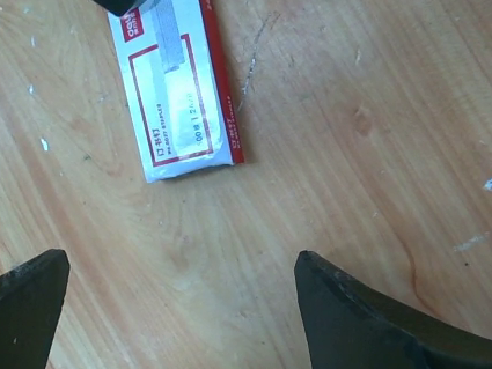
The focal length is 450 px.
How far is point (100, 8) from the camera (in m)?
0.185
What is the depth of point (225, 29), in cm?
16.3
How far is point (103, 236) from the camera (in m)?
0.205
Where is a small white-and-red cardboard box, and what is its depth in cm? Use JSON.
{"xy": [168, 37], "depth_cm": 16.0}
